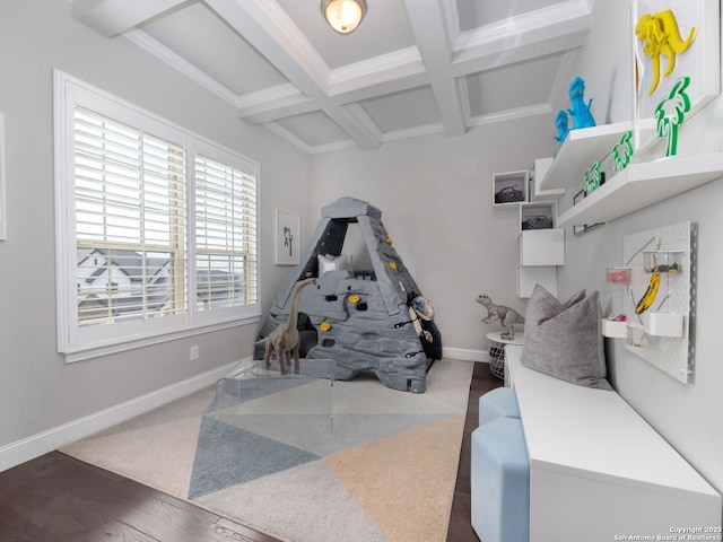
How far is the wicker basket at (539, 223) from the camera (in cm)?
272.7
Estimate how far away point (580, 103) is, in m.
1.497
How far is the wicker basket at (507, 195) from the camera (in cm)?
306.4
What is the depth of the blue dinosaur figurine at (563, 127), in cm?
179.9
